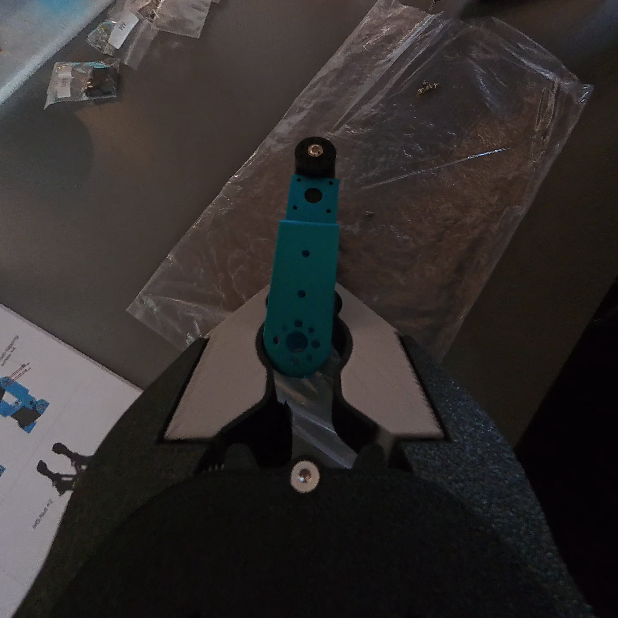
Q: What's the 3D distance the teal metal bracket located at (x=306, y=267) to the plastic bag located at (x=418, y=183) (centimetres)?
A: 12 cm
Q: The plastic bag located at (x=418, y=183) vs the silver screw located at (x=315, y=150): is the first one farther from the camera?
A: yes
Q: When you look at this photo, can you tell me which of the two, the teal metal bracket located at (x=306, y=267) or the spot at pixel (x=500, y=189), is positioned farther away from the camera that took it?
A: the spot at pixel (x=500, y=189)
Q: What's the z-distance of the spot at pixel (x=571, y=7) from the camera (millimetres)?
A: 196 mm
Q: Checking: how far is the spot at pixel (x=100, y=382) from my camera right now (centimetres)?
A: 15 cm
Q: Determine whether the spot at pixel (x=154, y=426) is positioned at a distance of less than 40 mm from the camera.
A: no
